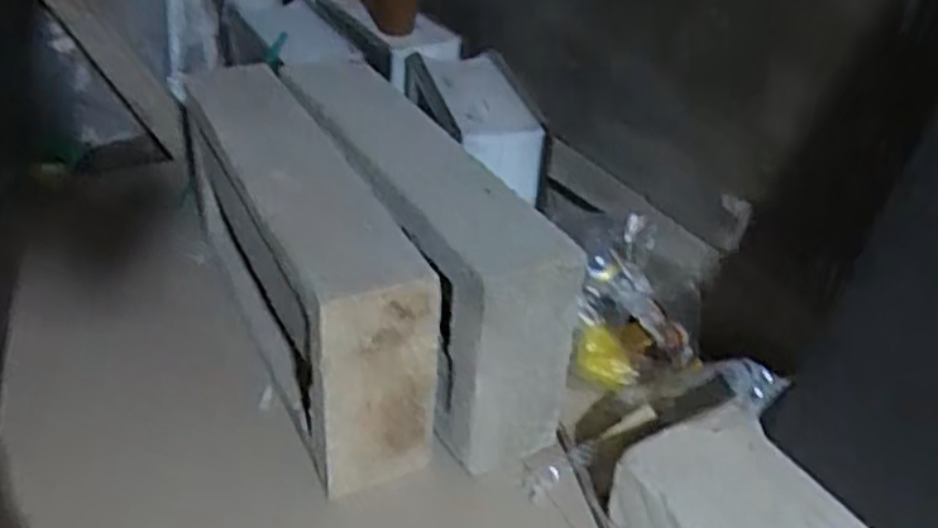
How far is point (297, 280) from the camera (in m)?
0.686
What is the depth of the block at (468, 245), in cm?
74.6
